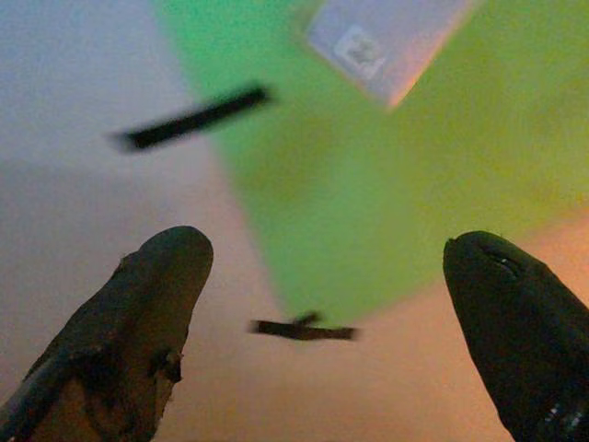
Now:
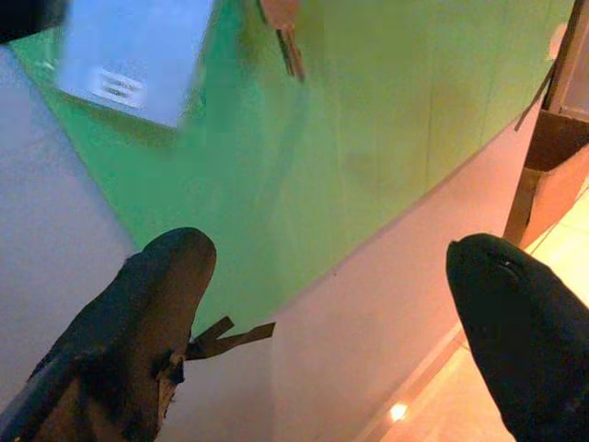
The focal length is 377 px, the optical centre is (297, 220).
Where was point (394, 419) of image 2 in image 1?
out of view
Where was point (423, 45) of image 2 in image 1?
[511, 129]
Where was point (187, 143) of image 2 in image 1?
[314, 188]
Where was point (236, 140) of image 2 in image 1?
[346, 189]
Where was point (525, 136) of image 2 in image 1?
out of view
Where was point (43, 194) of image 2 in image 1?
[235, 208]
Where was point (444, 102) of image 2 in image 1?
[541, 174]
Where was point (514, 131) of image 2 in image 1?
out of view
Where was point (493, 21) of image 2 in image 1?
out of view
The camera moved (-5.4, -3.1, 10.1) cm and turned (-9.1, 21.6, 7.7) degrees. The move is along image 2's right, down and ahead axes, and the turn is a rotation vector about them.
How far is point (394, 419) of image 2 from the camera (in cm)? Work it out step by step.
In image 1: out of view, so can't triangulate
Depth ≈ 76.1 cm
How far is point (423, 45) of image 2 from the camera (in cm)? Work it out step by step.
In image 1: (511, 129)
Lens distortion: small
Without the rotation = (511, 129) rotated by (9.1, -21.6, -7.7) degrees = (340, 60)
Shift in x = 340 - 423 = -83 px
Pixels from centre = 340 - 297 = 43 px
Depth = (focal length × move right - pixels from centre × move ahead) / shift = (377 × (-5.4) - 43 × 10.1) / (-83) = (-2035.8 - 434.3) / (-83) = -2470.1 / (-83) = 29.8 cm
